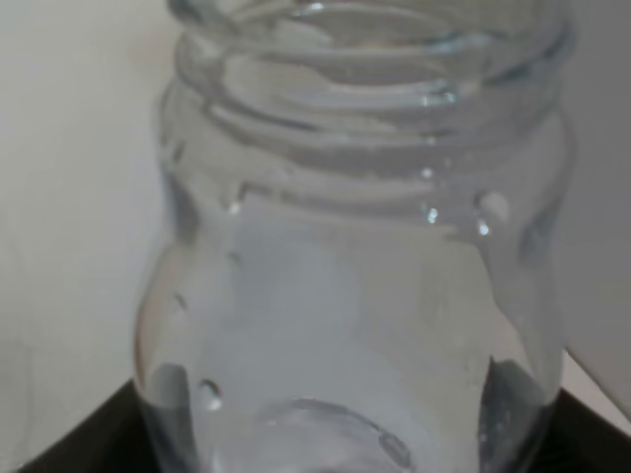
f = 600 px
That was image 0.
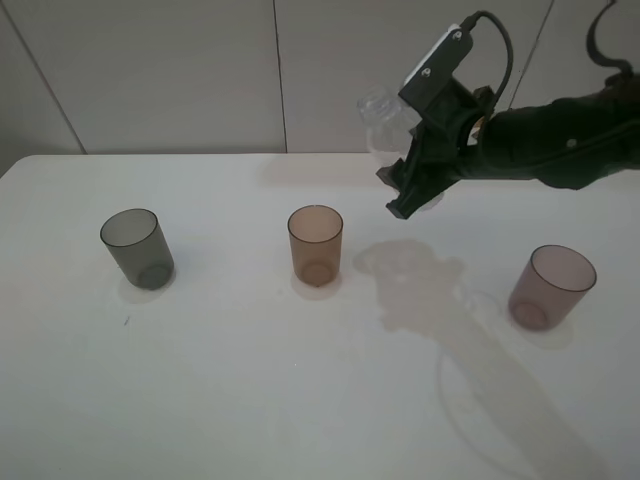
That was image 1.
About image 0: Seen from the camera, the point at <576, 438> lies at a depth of 8.5 cm.
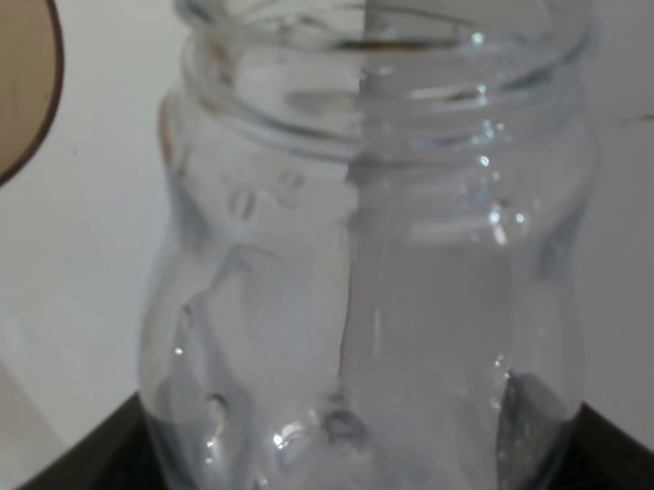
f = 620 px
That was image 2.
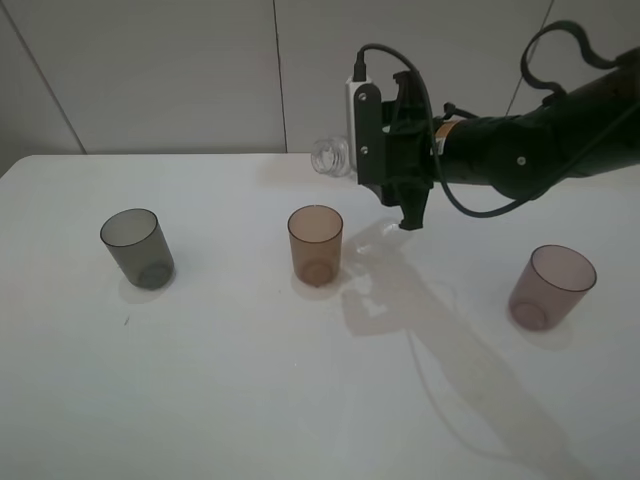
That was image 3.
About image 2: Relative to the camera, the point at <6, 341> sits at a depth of 22.3 cm.
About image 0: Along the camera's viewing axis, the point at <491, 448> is 11.4 cm out.
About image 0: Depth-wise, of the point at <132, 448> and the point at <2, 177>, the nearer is the point at <132, 448>.
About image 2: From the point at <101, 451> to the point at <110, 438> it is 0.4 cm.
